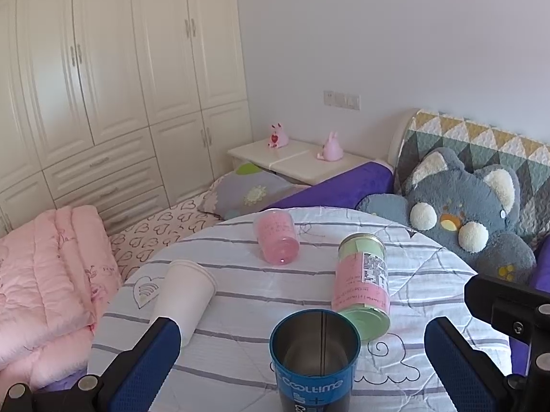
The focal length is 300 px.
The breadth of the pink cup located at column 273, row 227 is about 6 cm.
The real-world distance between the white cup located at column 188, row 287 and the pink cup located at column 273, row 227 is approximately 16 cm.
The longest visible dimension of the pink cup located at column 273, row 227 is 9 cm.
